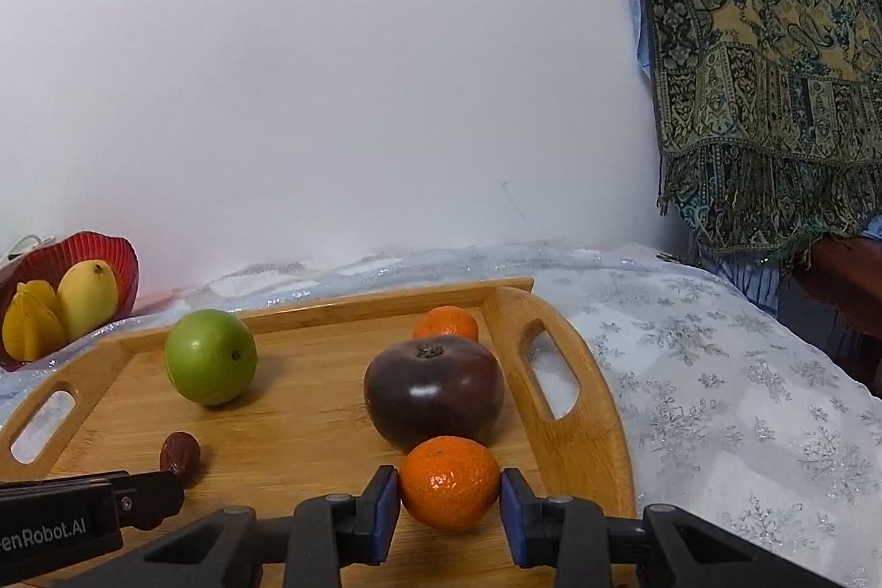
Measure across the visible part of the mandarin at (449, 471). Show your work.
True size: about 3.0 cm
Edges: (445, 531), (452, 435)
Size in pixels = sqrt((452 - 445)^2 + (531 - 435)^2) = 96 px
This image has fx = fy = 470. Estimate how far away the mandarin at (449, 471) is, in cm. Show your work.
Distance from the camera = focal length * true size / size in pixels = 470 * 3.0 / 96 = 14.7 cm
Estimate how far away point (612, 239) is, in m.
0.667
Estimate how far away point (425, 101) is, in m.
0.544
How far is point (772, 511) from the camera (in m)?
0.176
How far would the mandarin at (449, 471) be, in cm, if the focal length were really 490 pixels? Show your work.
Distance from the camera = focal length * true size / size in pixels = 490 * 3.0 / 96 = 15.3 cm
